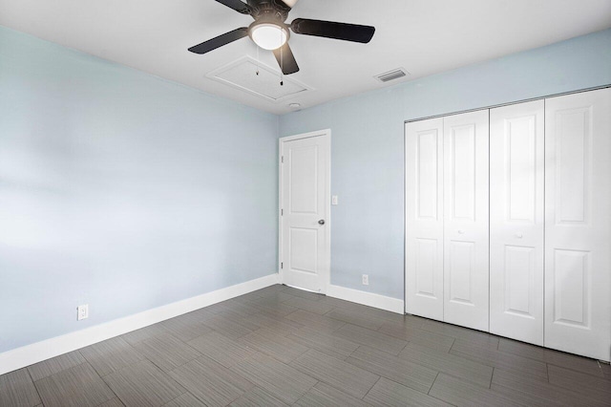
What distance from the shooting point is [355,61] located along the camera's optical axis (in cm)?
272

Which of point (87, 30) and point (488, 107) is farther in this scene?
point (488, 107)

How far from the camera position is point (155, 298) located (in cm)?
302

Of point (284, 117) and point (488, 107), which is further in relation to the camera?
point (284, 117)

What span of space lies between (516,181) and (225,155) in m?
3.18

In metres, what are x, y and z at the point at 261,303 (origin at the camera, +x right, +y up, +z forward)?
(-0.55, -1.24, 3.59)

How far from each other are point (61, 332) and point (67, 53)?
236 cm

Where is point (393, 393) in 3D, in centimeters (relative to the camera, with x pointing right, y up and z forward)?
(59, -126, 192)

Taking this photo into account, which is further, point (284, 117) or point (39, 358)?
point (284, 117)

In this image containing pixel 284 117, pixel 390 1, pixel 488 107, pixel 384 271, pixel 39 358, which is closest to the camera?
pixel 390 1

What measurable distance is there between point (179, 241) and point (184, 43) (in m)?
1.99

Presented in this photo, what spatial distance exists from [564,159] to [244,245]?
351 cm

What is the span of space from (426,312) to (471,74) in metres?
2.48

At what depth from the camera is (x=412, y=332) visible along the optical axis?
2783mm

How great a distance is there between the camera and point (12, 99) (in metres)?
2.20

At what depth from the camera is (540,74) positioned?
8.18 ft

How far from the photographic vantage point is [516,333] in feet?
8.52

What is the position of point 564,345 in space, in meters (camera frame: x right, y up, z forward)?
(2.15, -1.17, 2.38)

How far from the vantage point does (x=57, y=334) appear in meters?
2.40

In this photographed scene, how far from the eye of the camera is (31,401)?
6.08 feet

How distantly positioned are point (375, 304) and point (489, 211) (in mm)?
1604

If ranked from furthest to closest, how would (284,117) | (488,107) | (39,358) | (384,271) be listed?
1. (284,117)
2. (384,271)
3. (488,107)
4. (39,358)

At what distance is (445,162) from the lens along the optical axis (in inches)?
117
